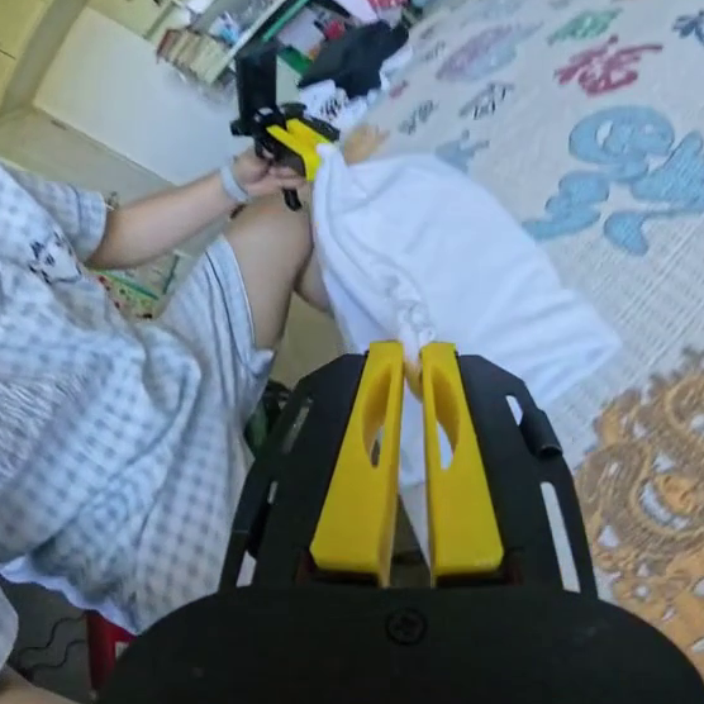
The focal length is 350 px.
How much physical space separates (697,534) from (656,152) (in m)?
0.28

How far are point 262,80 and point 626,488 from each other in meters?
0.52

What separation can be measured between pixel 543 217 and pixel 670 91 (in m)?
0.19

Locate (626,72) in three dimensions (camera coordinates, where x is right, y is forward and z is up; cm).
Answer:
(26.1, 21.8, 28.8)

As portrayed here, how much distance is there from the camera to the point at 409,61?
0.61 meters

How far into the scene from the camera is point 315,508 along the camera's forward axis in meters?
0.07

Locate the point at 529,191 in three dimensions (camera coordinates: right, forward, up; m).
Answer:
(0.155, 0.272, 0.145)

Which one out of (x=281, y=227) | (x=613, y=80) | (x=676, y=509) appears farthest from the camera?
(x=281, y=227)

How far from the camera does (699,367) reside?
13.8 cm

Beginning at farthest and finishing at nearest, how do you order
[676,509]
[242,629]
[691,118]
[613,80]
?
[613,80], [691,118], [676,509], [242,629]

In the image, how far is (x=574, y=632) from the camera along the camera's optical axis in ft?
0.12

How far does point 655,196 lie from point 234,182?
1.639 feet

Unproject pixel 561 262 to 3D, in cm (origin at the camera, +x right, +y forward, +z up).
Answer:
(15.4, 22.9, 6.8)

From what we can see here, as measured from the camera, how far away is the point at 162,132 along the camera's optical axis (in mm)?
2295

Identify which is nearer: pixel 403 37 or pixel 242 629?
pixel 242 629

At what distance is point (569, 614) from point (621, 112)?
37.7cm

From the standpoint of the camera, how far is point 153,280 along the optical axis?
1853 millimetres

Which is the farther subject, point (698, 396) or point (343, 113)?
point (343, 113)

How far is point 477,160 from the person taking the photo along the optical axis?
1.114 feet

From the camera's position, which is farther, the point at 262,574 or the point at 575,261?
the point at 575,261

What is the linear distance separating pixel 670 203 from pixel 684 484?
19.3 cm

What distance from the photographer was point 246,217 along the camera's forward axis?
1.965 ft

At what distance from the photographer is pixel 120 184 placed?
220.8cm
